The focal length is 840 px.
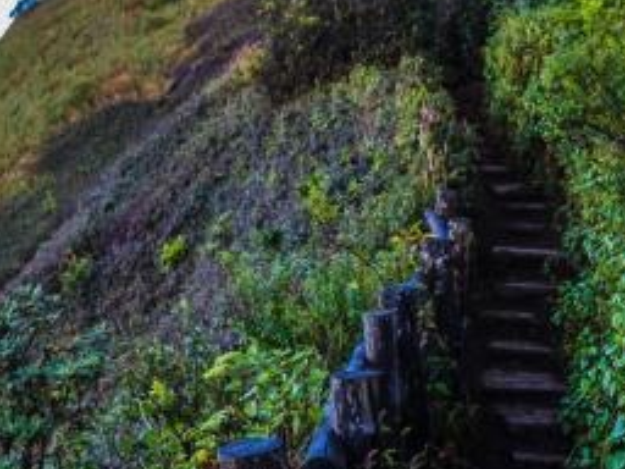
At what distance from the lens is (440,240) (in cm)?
712

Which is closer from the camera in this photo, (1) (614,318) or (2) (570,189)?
(1) (614,318)

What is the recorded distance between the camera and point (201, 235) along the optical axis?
42.5 ft

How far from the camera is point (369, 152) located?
36.8 feet

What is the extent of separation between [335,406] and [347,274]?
3357 mm

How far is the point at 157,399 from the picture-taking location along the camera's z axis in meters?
4.99

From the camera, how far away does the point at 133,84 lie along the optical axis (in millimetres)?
25592

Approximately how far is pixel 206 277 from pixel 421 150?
317 cm

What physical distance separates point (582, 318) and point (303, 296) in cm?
228

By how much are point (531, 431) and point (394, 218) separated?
2.64m

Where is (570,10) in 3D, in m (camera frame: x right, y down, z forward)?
(2.93, -2.60, 10.18)

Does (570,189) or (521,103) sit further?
(521,103)

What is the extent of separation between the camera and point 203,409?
216 inches

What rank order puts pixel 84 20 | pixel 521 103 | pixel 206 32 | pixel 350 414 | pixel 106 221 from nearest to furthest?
pixel 350 414, pixel 521 103, pixel 106 221, pixel 206 32, pixel 84 20

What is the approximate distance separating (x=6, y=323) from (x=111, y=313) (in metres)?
6.80

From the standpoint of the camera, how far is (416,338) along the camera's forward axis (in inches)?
217

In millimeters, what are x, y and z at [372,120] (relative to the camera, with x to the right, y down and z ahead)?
(828, -1647, 12310)

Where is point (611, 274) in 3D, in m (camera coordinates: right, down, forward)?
(2.11, 0.28, 6.47)

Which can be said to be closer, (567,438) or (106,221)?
(567,438)

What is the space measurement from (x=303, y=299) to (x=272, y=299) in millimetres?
368

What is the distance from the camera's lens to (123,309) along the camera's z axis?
1243 centimetres

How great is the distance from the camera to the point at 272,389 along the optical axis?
4.54 meters

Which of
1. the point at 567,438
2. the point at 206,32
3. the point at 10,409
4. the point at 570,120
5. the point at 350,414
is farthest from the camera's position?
the point at 206,32
